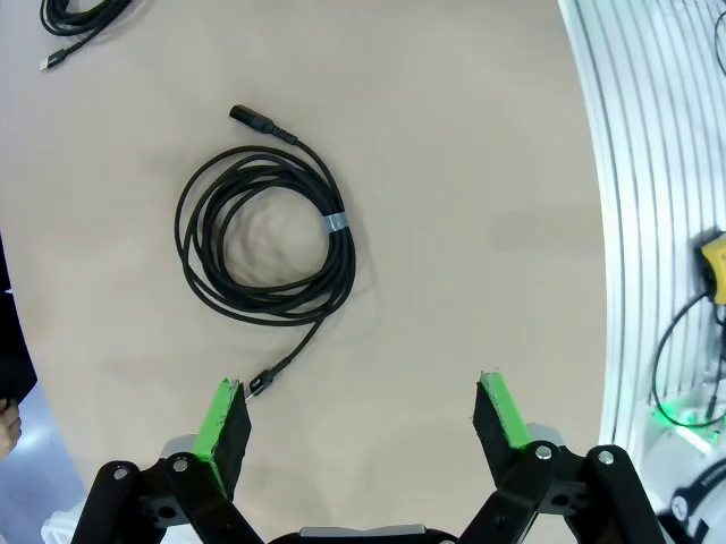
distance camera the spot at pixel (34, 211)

32.4 cm.

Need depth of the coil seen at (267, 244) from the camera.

31.7 cm.

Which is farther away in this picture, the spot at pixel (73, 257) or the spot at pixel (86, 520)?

The spot at pixel (73, 257).

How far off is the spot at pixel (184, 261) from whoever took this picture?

31.3 cm.

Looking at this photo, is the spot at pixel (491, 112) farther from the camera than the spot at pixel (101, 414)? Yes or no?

No.

